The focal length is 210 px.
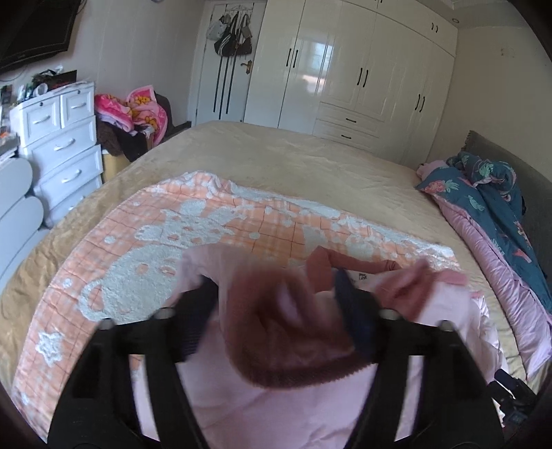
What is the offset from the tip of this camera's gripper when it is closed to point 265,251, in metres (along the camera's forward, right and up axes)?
(0.290, -0.020, -0.028)

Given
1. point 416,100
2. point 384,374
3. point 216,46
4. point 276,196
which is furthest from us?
point 216,46

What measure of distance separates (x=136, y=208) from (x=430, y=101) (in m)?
2.972

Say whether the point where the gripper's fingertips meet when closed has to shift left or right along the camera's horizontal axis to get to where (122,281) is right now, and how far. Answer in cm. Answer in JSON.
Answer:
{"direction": "left", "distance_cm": 25.8}

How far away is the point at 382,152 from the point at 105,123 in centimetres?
277.3

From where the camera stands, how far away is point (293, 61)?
1812mm

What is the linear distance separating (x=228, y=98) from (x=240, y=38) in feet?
2.994

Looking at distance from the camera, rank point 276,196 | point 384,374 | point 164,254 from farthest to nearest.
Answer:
point 276,196, point 164,254, point 384,374

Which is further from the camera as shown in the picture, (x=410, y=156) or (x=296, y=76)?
(x=410, y=156)

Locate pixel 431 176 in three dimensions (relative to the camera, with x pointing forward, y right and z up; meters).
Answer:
(1.001, 0.923, 0.260)

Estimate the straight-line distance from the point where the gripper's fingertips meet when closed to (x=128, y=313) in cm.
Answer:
27.0

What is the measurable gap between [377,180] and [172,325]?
1.074 m

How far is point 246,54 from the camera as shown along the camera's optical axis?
2128 millimetres

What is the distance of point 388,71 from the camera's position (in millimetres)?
1708

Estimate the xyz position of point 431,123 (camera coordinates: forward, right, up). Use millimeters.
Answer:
(1942, 1965, 1217)

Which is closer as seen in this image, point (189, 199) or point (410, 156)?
point (189, 199)

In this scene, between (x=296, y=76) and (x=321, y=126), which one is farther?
(x=321, y=126)

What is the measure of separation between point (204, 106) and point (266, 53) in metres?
1.318

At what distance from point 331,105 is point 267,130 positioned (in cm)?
122.8

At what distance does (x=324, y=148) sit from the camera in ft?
3.954

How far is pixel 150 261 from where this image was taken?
0.327m

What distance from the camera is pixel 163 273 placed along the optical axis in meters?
0.319

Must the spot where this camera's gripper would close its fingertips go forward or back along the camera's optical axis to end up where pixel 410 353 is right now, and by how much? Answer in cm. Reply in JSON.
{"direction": "back", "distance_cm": 8.1}

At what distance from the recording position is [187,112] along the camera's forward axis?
273.5cm

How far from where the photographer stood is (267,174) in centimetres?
72.6

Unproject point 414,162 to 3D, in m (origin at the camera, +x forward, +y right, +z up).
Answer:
(2.281, 1.803, 0.745)

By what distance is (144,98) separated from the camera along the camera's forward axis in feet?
4.687
